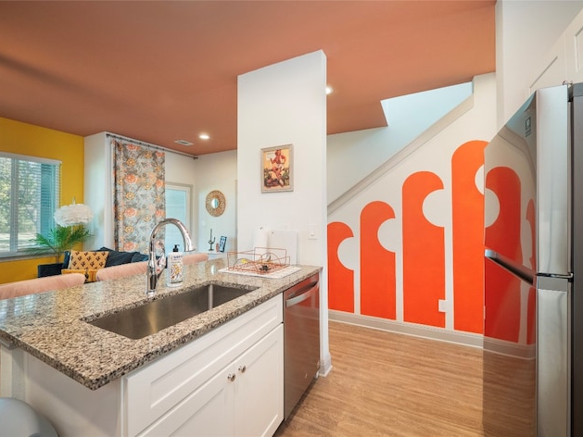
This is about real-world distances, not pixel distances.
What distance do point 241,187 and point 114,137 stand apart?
3187 mm

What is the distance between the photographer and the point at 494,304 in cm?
127

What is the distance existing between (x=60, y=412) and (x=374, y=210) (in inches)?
117

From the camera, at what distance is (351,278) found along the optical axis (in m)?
3.25

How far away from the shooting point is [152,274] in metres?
1.35

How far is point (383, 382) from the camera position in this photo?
6.84 feet

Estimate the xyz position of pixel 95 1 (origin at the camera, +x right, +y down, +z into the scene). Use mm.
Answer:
(-1217, -1346, 1633)

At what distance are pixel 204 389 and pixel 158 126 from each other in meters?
3.99

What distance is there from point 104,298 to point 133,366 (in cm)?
73

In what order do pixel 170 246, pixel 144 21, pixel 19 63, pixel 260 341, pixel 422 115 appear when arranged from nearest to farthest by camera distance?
pixel 260 341 < pixel 144 21 < pixel 19 63 < pixel 422 115 < pixel 170 246

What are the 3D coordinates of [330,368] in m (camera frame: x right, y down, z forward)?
(0.33, 1.28, 2.26)

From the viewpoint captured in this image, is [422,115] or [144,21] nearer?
[144,21]

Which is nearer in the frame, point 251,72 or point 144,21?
point 144,21

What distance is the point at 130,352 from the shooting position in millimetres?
763

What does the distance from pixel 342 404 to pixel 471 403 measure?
0.91m

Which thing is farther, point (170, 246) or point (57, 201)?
point (170, 246)

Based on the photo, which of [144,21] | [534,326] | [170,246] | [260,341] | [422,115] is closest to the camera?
[534,326]

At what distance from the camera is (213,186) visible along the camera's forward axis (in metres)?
5.62

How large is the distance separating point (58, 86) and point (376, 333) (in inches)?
169

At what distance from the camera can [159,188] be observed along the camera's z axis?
16.5 ft

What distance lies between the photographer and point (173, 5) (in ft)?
5.45

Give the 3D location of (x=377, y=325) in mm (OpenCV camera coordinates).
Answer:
(1002, 1246, 3063)

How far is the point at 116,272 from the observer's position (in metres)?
2.50
